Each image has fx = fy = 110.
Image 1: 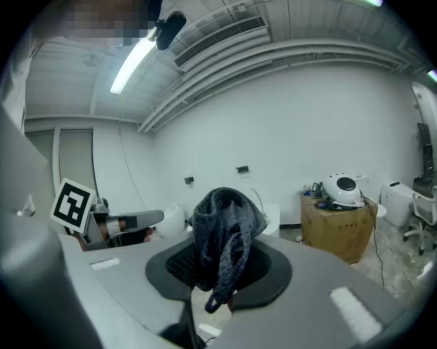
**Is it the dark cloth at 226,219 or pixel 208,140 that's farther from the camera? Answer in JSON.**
{"value": "pixel 208,140"}

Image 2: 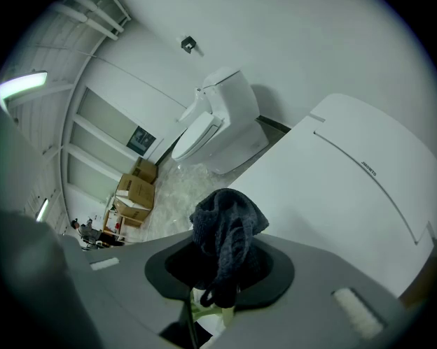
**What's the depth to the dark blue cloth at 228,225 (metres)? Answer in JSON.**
{"value_m": 0.08}

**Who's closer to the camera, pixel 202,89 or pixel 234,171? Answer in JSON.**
{"value": "pixel 234,171"}

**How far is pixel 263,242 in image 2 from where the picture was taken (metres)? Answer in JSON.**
{"value_m": 0.07}

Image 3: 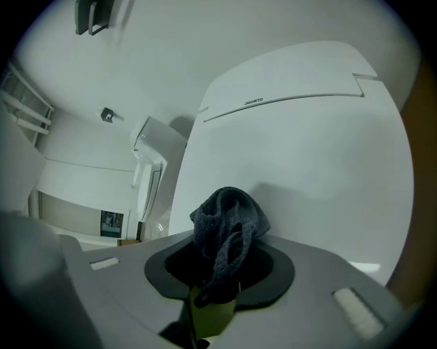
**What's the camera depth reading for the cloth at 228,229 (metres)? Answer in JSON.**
{"value_m": 0.08}

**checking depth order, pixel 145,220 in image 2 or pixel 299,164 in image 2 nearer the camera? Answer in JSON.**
{"value": "pixel 299,164 in image 2"}

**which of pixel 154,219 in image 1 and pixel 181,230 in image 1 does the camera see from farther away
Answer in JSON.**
{"value": "pixel 181,230 in image 1"}

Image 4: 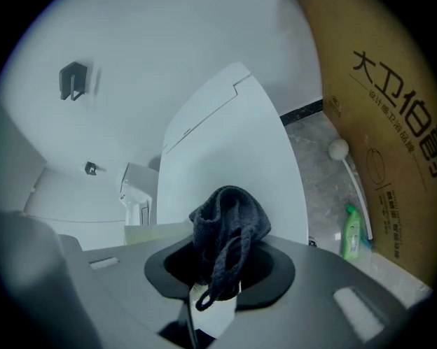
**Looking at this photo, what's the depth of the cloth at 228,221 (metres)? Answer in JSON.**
{"value_m": 0.08}

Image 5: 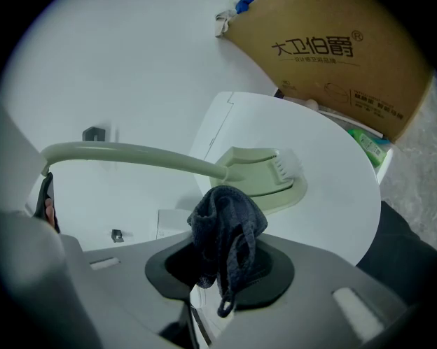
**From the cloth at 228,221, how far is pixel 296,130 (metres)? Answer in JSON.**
{"value_m": 0.21}

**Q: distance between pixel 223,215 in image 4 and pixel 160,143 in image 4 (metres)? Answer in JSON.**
{"value_m": 0.82}

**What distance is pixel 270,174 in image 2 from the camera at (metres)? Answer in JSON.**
{"value_m": 0.21}

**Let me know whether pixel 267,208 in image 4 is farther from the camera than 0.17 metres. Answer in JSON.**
{"value": false}

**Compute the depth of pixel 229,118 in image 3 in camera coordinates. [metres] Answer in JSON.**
{"value_m": 0.19}

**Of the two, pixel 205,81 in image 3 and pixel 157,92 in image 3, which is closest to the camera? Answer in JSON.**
{"value": "pixel 205,81 in image 3"}

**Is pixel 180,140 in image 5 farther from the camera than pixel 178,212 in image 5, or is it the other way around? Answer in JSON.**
{"value": "pixel 178,212 in image 5"}

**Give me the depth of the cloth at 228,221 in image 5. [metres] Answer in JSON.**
{"value_m": 0.08}

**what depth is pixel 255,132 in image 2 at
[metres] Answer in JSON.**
{"value_m": 0.76}

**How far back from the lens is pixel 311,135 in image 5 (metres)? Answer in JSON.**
{"value_m": 0.15}

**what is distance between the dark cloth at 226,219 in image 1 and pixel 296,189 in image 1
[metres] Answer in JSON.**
{"value_m": 1.71}

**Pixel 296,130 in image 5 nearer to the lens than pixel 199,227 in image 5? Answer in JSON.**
{"value": false}

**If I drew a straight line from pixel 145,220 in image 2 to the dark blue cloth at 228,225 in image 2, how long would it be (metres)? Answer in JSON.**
{"value_m": 2.12}

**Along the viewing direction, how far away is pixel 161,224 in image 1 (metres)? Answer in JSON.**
{"value_m": 1.80}

